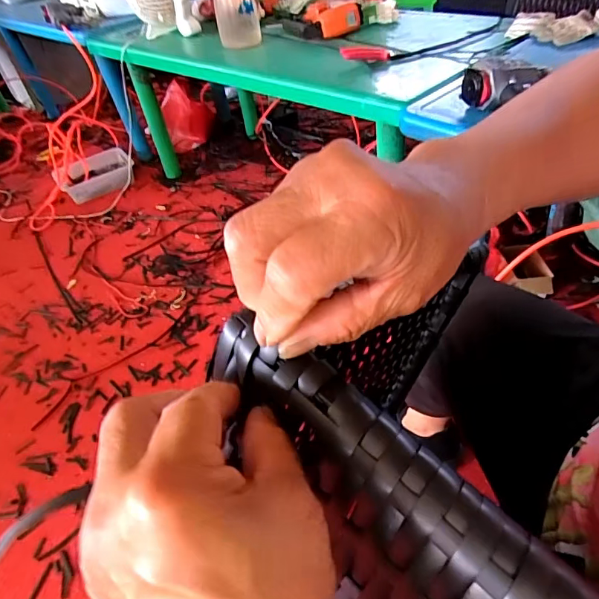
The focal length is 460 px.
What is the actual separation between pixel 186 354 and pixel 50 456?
0.350 meters

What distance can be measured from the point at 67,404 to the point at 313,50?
3.450 ft

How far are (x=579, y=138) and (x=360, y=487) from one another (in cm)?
20.1

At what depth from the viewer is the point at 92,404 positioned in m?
1.055

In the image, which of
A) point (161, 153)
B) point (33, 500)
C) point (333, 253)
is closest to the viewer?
point (333, 253)

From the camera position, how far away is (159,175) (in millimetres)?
1988

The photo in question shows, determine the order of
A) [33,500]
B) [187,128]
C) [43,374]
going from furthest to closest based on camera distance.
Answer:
[187,128] > [43,374] > [33,500]

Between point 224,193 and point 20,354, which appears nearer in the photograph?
point 20,354

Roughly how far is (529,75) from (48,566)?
1135 mm

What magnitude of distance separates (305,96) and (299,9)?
2.080 ft

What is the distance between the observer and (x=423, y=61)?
3.234 feet

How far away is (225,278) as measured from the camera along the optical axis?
4.435ft

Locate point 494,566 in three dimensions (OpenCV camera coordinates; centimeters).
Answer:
(6.0, 8.2, 13.4)

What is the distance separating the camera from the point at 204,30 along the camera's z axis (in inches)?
61.07

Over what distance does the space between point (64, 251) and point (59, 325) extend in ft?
1.388

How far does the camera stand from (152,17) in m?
1.465

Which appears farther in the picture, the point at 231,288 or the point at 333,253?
the point at 231,288

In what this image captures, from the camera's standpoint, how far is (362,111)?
2.998 ft

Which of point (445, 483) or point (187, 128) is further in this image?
point (187, 128)

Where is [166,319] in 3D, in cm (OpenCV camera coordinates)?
(-35.0, 5.6, 124.7)

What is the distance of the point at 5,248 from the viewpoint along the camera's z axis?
1.713 m

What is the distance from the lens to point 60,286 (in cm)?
144.5

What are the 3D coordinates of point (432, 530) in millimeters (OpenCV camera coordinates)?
(44, 76, 144)
